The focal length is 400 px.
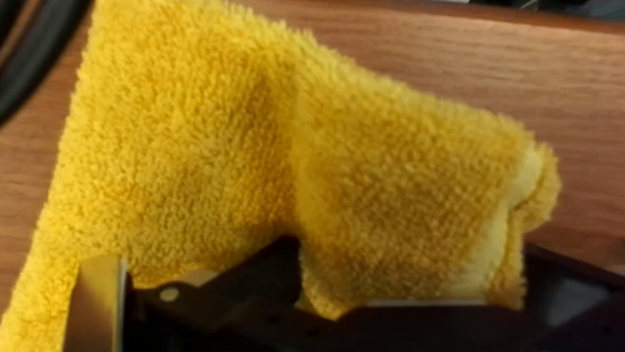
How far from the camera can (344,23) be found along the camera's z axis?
124 mm

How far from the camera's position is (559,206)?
12.8 centimetres

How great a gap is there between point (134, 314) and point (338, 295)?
5.1 cm

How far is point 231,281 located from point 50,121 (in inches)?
3.65

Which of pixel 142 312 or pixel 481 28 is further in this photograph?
pixel 481 28

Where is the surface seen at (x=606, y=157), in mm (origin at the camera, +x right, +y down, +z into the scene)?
(90, -6, 122)

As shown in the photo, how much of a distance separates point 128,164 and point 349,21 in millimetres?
80

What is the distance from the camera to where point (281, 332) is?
0.274ft

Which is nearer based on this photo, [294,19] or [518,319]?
[518,319]

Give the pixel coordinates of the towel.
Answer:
(193,109)

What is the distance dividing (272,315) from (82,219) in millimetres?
70

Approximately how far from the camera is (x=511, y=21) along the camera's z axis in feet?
0.39

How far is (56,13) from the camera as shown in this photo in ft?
0.44

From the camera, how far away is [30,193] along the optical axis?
5.78 inches

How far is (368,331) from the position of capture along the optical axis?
76mm

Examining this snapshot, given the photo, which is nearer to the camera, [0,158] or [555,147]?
[555,147]

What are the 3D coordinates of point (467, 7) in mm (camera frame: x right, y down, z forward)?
(48, -52, 122)

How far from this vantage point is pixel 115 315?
0.09 meters
